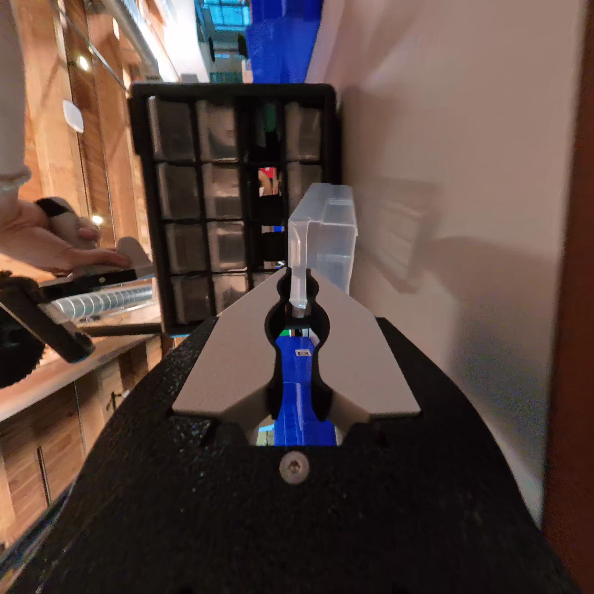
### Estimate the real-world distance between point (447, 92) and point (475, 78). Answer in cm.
Best guess: 1.6 cm.

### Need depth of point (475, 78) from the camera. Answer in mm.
The depth is 95 mm.

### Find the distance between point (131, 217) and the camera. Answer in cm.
Around 420.7 cm.

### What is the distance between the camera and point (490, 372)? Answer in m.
Approximately 0.094 m.

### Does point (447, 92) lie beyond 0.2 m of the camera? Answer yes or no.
no

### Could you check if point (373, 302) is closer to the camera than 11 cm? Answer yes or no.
no

